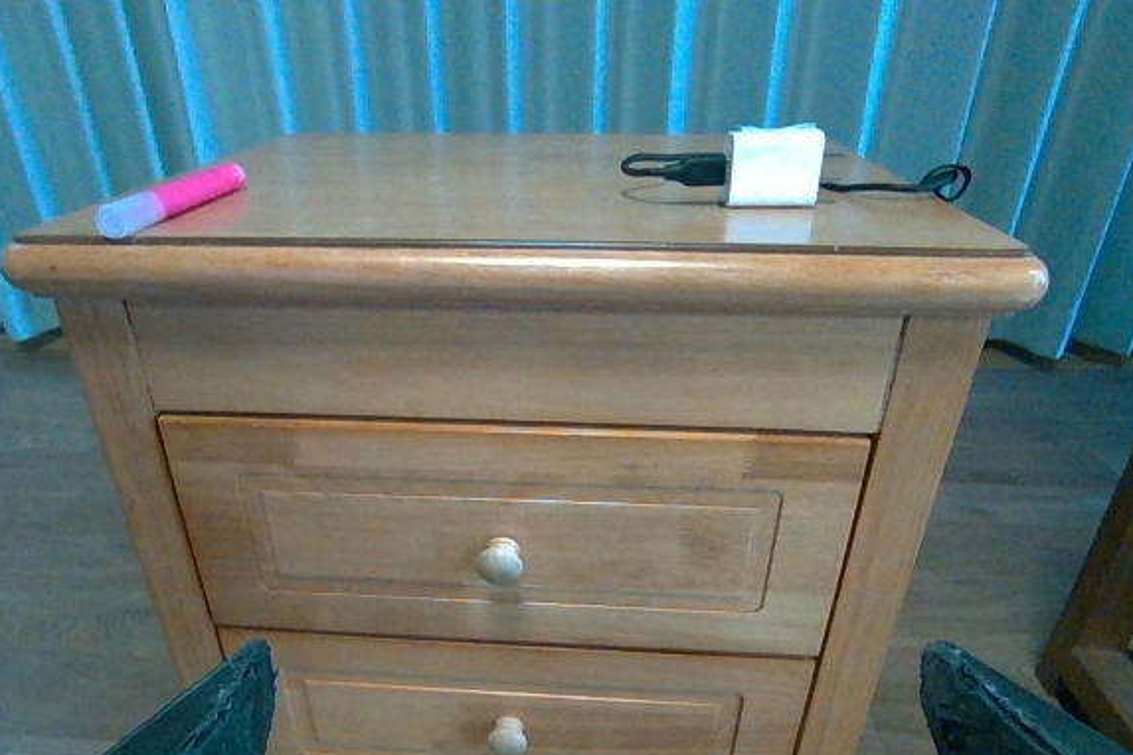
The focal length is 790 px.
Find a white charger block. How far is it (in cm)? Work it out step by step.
Location: (776, 163)
Endpoints: (728, 166), (821, 166)
Size in pixels = 821 − 728 = 93 px
Real size ≈ 4.8 cm
Distance = focal length × real size / size in pixels = 790 × 4.8 / 93 = 40.8 cm
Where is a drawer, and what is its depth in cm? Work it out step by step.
Location: (633, 538)
Endpoints: (187, 525), (845, 547)
Size in pixels = √((845 − 187)² + (547 − 525)²) = 658 px
Real size ≈ 37.1 cm
Distance = focal length × real size / size in pixels = 790 × 37.1 / 658 = 44.5 cm
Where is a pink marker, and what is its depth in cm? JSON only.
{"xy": [143, 208], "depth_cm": 39.1}
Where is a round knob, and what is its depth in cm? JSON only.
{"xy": [499, 562], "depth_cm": 42.6}
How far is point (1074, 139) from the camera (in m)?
1.36
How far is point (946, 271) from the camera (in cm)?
33.9
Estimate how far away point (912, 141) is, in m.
1.39
